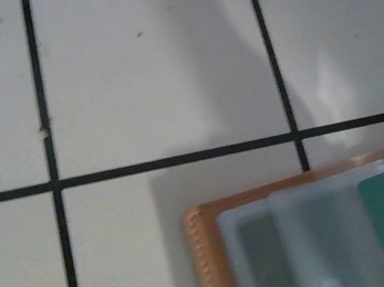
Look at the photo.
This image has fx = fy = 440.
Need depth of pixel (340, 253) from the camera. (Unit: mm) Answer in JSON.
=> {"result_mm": 171}
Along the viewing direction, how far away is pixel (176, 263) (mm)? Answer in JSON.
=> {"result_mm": 165}
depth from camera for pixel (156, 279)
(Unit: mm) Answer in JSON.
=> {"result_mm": 163}
